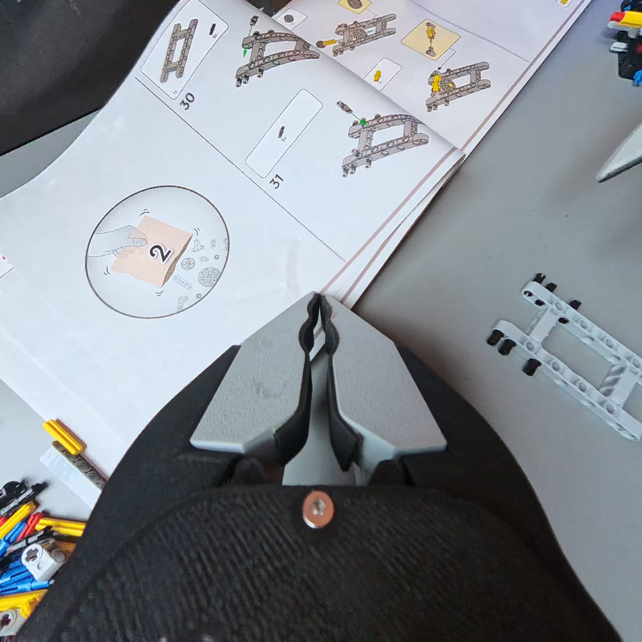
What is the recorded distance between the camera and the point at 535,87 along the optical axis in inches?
8.26

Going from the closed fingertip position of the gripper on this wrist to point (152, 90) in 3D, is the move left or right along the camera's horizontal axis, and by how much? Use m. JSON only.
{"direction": "left", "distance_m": 0.104}

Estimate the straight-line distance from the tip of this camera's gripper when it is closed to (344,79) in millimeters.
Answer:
129

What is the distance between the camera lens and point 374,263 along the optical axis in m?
0.15

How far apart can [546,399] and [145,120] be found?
0.29 meters

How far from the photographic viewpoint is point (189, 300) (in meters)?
0.15

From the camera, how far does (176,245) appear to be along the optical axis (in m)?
0.16

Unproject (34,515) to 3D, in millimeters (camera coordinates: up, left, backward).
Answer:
(-90, 132, -124)

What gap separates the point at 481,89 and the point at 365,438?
0.27m

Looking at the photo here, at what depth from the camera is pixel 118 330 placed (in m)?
0.15

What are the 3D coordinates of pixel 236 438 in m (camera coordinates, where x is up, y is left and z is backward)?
(-0.029, 0.021, -0.066)

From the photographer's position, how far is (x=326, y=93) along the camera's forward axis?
0.509ft

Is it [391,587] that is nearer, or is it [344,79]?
[391,587]

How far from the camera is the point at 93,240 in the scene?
0.16m

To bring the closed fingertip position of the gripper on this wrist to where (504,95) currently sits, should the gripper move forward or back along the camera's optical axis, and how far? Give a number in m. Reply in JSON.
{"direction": "forward", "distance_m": 0.049}

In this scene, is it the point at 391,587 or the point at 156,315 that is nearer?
the point at 391,587

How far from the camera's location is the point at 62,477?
12.6cm

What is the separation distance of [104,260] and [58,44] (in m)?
0.13

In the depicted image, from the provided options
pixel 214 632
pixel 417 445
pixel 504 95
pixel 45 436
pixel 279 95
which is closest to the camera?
pixel 214 632

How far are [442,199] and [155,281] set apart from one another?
189mm

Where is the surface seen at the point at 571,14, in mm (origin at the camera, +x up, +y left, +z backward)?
(260, -212, -228)

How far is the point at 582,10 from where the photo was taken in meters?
0.23

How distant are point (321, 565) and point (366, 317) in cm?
12.5

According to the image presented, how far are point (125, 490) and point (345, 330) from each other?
75mm

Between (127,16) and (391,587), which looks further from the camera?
(127,16)

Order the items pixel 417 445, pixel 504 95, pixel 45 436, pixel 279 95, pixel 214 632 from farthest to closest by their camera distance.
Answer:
pixel 504 95, pixel 279 95, pixel 45 436, pixel 417 445, pixel 214 632

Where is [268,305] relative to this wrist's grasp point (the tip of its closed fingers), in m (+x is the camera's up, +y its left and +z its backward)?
(-0.006, 0.030, -0.001)
